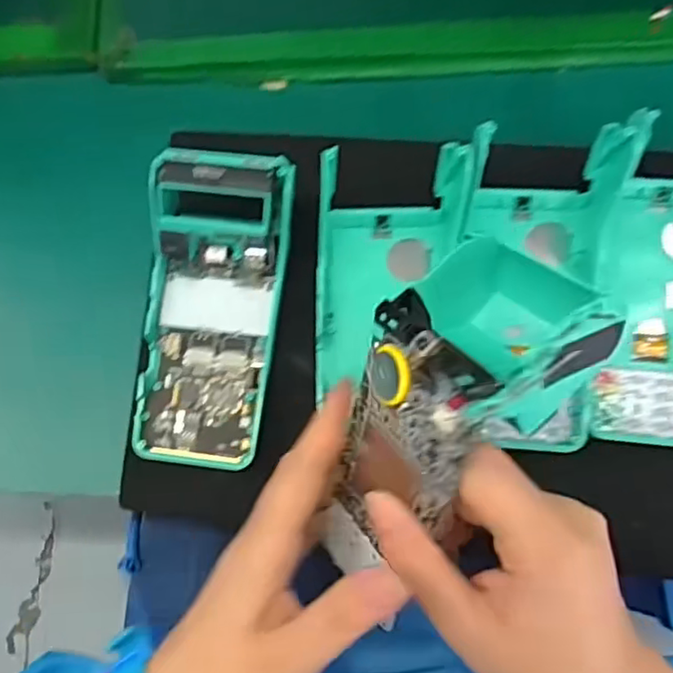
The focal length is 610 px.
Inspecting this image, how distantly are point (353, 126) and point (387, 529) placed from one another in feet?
0.93

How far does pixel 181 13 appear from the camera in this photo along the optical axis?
446 millimetres

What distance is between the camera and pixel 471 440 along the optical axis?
0.23 m

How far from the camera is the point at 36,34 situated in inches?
16.88

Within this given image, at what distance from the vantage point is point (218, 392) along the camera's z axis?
358 mm

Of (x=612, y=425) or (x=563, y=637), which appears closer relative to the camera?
(x=563, y=637)

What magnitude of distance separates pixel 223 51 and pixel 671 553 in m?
0.42

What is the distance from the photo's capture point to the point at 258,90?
1.449 ft

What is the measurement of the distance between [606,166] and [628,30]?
10.2 cm

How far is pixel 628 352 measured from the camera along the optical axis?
0.39 metres

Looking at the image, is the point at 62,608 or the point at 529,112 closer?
the point at 529,112

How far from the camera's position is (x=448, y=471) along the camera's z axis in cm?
23.6

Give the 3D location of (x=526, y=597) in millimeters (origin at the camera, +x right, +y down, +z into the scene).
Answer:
(69, 98, 227)

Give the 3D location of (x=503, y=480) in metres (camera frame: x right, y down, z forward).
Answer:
(0.060, 0.056, 0.233)

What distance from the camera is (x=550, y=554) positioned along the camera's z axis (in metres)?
0.22

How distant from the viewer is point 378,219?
398 millimetres

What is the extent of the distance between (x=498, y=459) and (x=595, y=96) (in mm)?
285

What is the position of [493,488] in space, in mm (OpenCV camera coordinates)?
(57, 58, 232)

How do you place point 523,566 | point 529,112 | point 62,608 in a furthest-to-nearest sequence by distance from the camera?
1. point 62,608
2. point 529,112
3. point 523,566

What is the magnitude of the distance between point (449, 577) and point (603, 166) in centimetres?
25.3

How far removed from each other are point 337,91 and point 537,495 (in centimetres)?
31.2

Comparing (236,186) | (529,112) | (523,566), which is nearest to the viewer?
(523,566)

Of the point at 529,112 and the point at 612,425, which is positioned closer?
the point at 612,425
